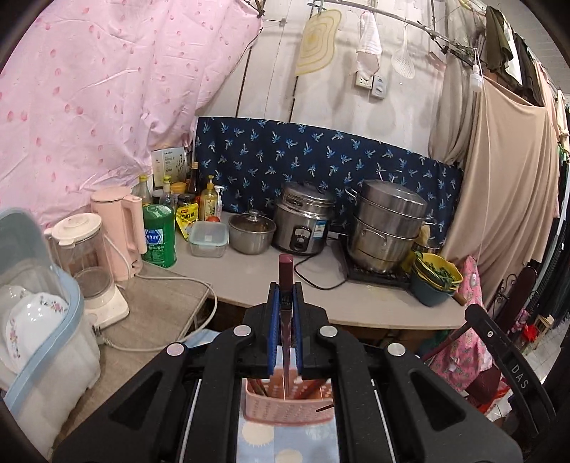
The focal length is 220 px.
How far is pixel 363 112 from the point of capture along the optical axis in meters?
0.982

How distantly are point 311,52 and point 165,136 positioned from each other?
0.738 m

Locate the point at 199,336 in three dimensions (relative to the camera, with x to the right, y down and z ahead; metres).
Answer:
(-0.225, 0.273, 0.492)

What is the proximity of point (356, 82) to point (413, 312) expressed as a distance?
1.090 meters

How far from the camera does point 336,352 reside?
6.3cm

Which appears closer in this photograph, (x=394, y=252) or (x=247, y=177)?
(x=394, y=252)

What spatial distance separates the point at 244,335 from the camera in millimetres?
72

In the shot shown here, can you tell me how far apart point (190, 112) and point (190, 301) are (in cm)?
81.2

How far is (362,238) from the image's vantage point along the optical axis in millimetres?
780

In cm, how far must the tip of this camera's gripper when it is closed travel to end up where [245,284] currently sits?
57.2

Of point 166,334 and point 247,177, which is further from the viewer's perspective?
point 247,177

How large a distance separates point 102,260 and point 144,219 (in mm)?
185

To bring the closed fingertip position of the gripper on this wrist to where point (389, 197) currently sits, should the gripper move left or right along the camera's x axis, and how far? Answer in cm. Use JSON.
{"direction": "right", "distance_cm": 35.2}

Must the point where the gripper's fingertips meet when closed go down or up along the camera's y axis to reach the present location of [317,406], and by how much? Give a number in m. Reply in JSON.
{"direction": "down", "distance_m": 0.256}

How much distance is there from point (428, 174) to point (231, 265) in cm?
105.4

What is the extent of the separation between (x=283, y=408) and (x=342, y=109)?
1.207m

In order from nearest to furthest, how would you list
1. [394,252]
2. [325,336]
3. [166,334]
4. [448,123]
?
[325,336]
[166,334]
[394,252]
[448,123]

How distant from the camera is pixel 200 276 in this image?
0.660 m

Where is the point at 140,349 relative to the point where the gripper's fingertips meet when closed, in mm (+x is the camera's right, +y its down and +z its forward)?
(-305, 213, 203)

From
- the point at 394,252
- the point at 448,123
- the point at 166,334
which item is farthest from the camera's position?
the point at 448,123

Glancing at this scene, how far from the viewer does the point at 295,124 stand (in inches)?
36.96

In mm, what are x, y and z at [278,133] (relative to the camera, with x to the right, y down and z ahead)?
(-37, -464, 966)

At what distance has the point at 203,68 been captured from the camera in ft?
2.338

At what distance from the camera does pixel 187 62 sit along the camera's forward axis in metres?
0.626

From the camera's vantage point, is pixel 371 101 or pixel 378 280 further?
pixel 371 101

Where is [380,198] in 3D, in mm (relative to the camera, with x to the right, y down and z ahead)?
(327, -111, 706)

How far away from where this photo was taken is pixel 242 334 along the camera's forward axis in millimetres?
73
